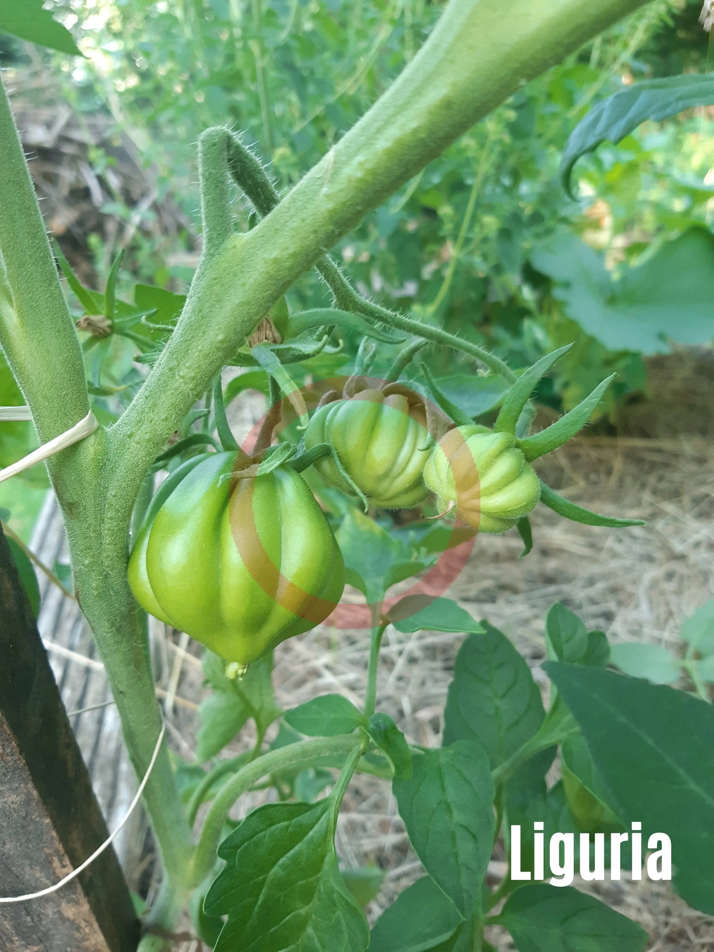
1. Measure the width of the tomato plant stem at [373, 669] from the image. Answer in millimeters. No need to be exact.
4 mm
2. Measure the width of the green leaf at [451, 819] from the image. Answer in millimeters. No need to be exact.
31 mm
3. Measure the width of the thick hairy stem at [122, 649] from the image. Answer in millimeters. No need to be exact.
16 mm
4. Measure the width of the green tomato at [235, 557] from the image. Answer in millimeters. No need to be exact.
60 mm
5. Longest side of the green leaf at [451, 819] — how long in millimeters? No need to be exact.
61 mm
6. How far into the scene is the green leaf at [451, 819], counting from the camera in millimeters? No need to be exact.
318 mm
